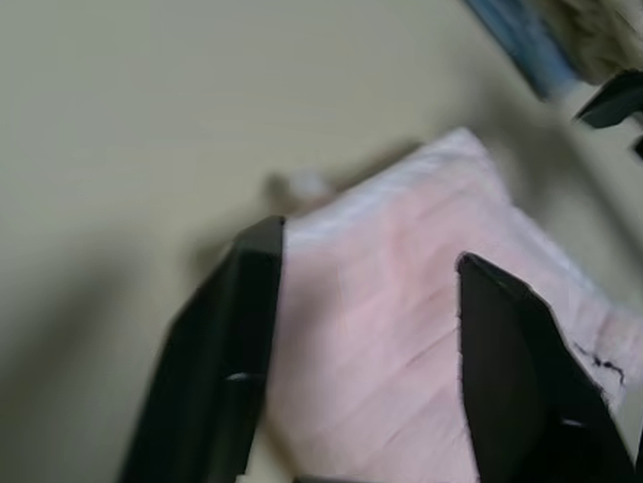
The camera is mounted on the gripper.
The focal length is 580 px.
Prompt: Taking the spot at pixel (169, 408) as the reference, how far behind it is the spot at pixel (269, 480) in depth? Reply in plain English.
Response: 10.2 cm, approximately.

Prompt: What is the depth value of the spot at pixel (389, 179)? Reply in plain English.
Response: Close to 25.9 cm.

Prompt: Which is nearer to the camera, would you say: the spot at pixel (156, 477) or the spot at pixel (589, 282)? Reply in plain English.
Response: The spot at pixel (156, 477) is the nearer one.

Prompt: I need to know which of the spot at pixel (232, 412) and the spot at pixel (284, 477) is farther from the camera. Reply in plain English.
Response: The spot at pixel (284, 477), I'd say.

